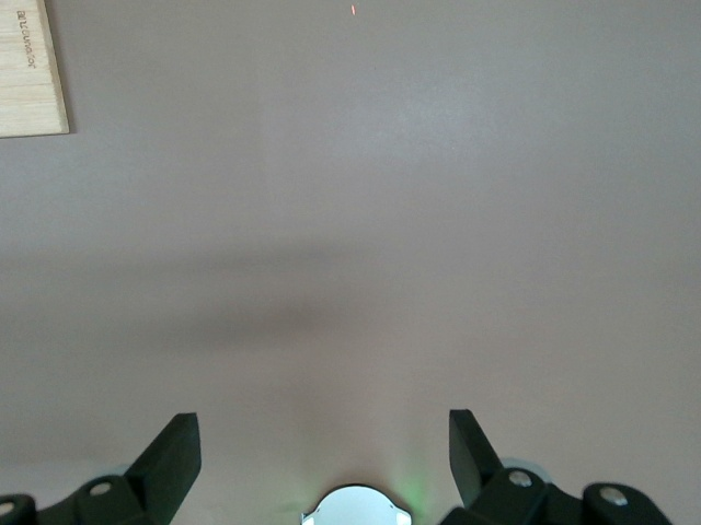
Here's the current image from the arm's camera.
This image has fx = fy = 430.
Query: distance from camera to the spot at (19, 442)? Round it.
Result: 0.71 metres
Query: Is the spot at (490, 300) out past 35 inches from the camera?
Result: no
